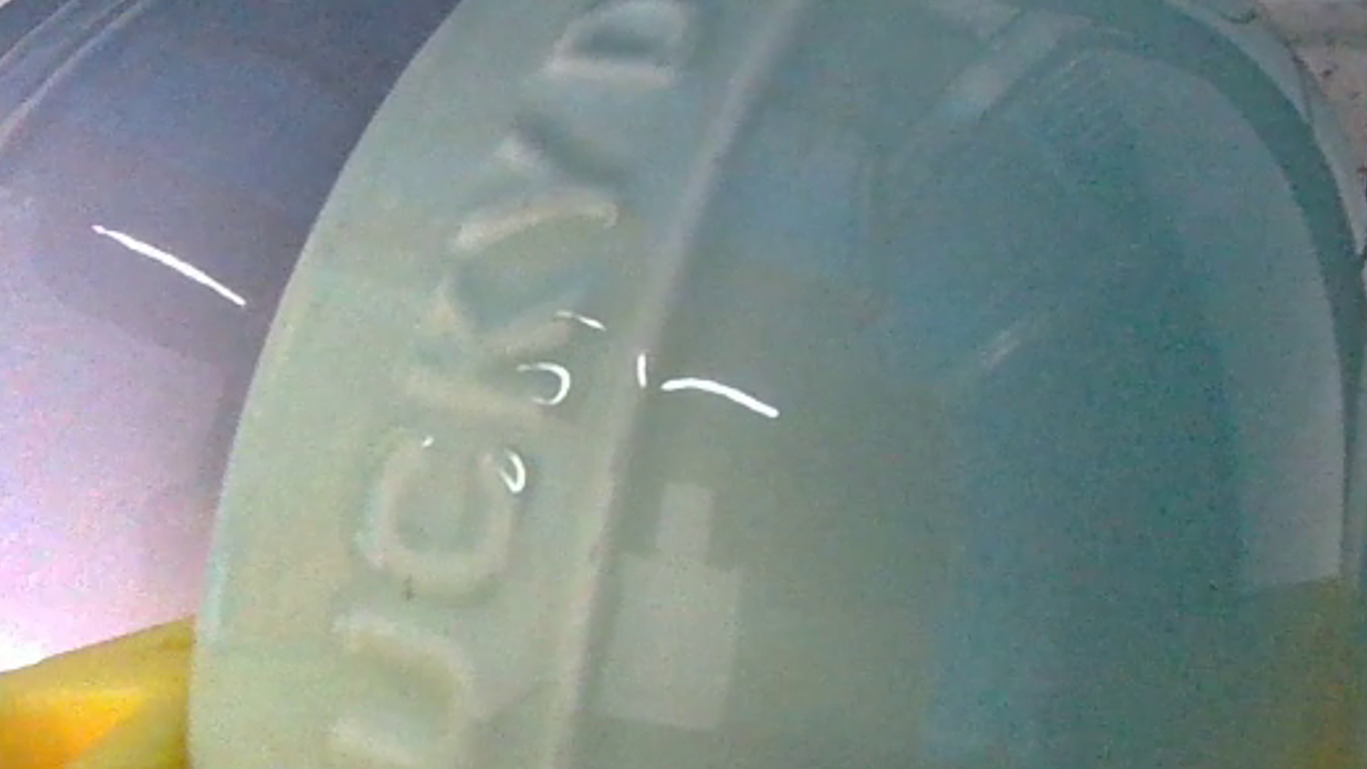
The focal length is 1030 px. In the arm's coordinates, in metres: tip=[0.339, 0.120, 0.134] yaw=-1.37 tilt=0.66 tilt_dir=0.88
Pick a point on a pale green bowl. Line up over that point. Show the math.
Pale green bowl: pixel (846, 405)
Where the gripper would land: (837, 636)
Error right in the picture ≈ 0.014 m
Error up in the picture ≈ 0.025 m
Picture right, in the arm's axes = (cos(yaw), sin(yaw)) = (cos(-1.37), sin(-1.37)) = (0.199, -0.980)
Picture up, in the arm's axes = (-sin(yaw), cos(yaw)) = (0.980, 0.199)
Move = error right · picture right + error up · picture up = 0.014 · (0.199, -0.980) + 0.025 · (0.980, 0.199) = (0.027, -0.009) m
Target = tip + move = (0.339, 0.120) + (0.027, -0.009) = (0.366, 0.111) m
Distance to move = √(0.027² + (-0.009)²) = 0.028 m
Lined up already (within 0.02 m)? 0.028 ≥ 0.02, so no
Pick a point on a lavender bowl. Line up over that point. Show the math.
Lavender bowl: pixel (161, 190)
Where the gripper would land: (837, 636)
Error right in the picture ≈ -0.054 m
Error up in the picture ≈ 0.042 m
Picture right, in the arm's axes = (cos(yaw), sin(yaw)) = (cos(-1.37), sin(-1.37)) = (0.199, -0.980)
Picture up, in the arm's axes = (-sin(yaw), cos(yaw)) = (0.980, 0.199)
Move = error right · picture right + error up · picture up = -0.054 · (0.199, -0.980) + 0.042 · (0.980, 0.199) = (0.030, 0.061) m
Target = tip + move = (0.339, 0.120) + (0.030, 0.061) = (0.369, 0.181) m
Distance to move = √(0.030² + 0.061²) = 0.068 m
Lined up already (within 0.02 m)? 0.068 ≥ 0.02, so no
